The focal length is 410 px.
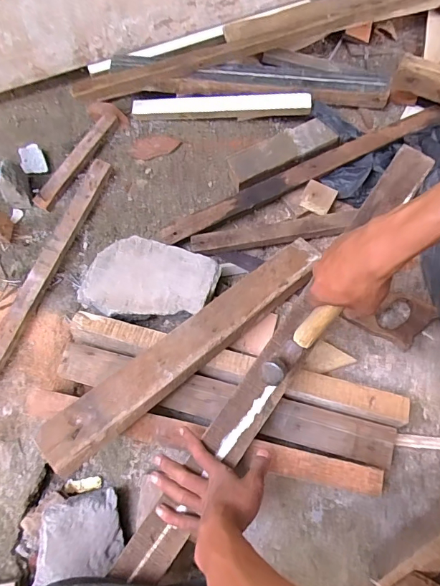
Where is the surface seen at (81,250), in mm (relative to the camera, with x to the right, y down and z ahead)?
(-254, -78, 743)

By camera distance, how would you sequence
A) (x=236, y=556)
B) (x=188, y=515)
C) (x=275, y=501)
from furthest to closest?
(x=275, y=501)
(x=188, y=515)
(x=236, y=556)

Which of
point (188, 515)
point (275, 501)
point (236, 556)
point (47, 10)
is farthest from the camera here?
point (47, 10)

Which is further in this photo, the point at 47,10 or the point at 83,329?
the point at 47,10

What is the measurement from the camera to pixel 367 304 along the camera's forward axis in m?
0.398

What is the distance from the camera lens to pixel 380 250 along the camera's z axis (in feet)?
1.158

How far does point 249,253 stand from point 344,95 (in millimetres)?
382

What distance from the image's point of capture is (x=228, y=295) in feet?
2.041

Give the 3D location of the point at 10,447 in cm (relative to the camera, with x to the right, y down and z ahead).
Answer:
(-32.2, 23.7, 62.5)

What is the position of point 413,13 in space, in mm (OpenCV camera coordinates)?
(425, -614, 894)

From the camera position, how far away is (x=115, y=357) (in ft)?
2.050

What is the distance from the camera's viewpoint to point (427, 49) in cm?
93.6

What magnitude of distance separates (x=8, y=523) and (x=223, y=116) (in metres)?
0.793

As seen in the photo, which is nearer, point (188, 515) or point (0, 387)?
point (188, 515)

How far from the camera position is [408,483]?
596 mm

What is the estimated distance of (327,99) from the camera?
0.811 metres

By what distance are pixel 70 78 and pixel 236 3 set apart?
38.4 centimetres

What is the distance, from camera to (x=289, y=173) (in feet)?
2.422

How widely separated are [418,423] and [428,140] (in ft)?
1.792

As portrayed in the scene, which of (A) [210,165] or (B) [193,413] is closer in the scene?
(B) [193,413]

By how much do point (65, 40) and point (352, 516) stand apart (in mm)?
994

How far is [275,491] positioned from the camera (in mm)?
595

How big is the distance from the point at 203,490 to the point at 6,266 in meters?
0.517
